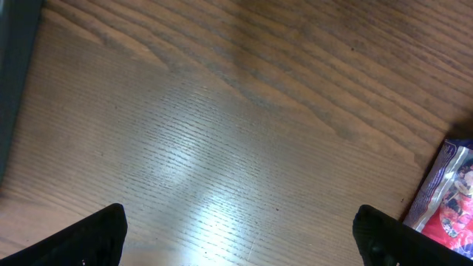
Along the approach axis only, how far from the fingertips to the package @ [439, 217] in cm? No need to be exact.
Answer: 9 cm
Which way is the package @ [439, 217] from the gripper, left or right?
Answer: right
